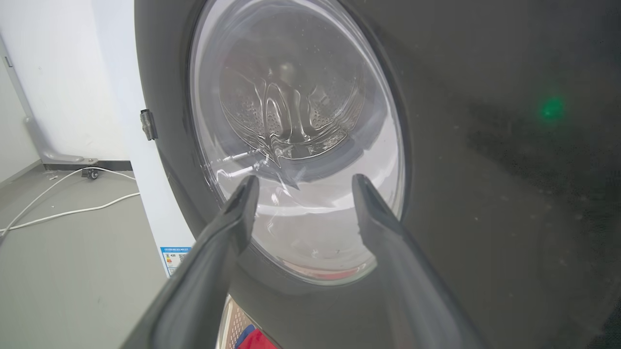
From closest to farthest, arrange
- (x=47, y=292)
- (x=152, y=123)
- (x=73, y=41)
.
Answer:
(x=152, y=123), (x=47, y=292), (x=73, y=41)

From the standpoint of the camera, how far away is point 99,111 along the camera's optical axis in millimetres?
925

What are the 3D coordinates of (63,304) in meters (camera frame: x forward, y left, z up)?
(0.546, 0.602, -0.331)

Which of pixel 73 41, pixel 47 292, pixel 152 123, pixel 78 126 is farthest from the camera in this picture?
pixel 78 126

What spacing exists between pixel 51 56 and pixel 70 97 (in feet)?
0.495

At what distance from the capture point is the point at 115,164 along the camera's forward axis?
3.428 ft

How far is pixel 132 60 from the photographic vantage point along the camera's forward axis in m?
0.347

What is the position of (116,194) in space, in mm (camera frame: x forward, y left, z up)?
(926, 763, -102)

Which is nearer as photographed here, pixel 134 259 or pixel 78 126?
pixel 134 259

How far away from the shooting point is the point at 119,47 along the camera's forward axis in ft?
1.106

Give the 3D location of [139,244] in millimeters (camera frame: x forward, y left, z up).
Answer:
(727, 527, -235)

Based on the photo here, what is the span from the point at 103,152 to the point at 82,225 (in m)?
0.377

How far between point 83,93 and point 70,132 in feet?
0.624

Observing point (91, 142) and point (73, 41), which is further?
point (91, 142)

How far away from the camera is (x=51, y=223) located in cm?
76.5

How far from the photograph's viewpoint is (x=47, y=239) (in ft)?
2.308

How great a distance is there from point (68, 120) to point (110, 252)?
2.044ft

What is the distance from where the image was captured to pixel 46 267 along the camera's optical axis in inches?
24.49

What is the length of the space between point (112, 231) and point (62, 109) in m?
0.563

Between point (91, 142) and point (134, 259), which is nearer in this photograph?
point (134, 259)

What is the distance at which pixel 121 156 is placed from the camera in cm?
102.9

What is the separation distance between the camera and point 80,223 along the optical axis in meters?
0.779

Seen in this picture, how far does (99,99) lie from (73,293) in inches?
28.02
